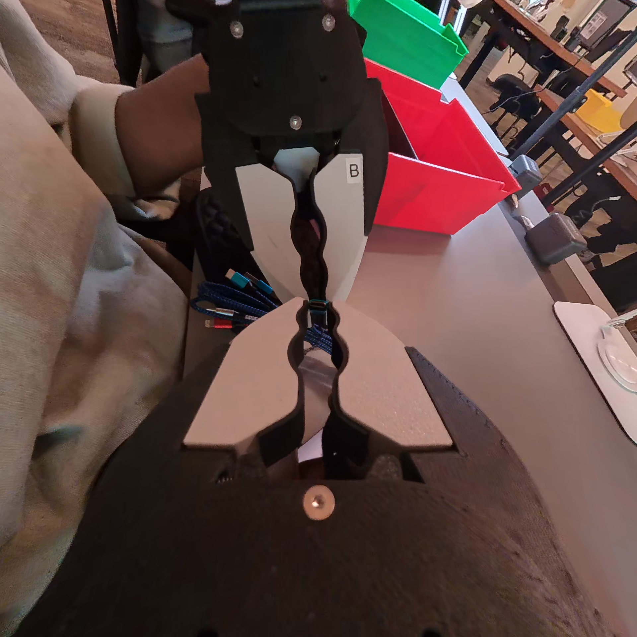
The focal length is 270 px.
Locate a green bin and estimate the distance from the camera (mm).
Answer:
[406,34], 605 mm

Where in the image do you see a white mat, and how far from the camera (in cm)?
(603,362), 41.4 cm

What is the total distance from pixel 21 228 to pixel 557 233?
26.88 inches

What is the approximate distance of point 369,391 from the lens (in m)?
0.08

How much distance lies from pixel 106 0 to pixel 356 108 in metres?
1.30

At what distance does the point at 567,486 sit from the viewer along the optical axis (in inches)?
11.29

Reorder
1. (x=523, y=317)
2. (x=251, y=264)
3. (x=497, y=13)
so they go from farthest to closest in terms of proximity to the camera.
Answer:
(x=497, y=13) > (x=523, y=317) > (x=251, y=264)

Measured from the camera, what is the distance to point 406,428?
0.223ft

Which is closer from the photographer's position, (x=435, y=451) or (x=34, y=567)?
(x=435, y=451)

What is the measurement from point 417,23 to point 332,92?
2.457 ft

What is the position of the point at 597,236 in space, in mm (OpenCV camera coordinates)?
(2187, -646, 2093)

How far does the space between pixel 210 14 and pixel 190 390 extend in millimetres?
840

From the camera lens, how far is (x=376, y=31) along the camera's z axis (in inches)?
23.50

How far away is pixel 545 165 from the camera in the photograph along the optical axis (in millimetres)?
2644

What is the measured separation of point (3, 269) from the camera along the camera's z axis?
0.399ft

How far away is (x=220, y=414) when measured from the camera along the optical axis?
2.78 inches

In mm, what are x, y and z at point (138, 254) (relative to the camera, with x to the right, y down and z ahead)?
(-160, -57, 238)

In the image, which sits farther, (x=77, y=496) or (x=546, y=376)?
(x=546, y=376)

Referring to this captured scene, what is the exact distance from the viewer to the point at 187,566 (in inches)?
1.66
